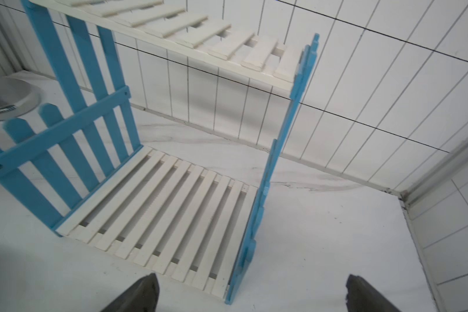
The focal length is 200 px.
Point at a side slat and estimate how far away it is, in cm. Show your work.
Pixel: (227, 265)
Endpoints: (217, 296), (252, 186)
Size in pixels = √((252 - 217)² + (296 - 186)²) = 115 px
Actual size ≈ 20.4 cm
Depth = focal length × actual size / size in pixels = 200 × 20.4 / 115 = 35.5 cm
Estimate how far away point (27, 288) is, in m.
0.262
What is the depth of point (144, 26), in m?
0.192
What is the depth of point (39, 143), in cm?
24.3
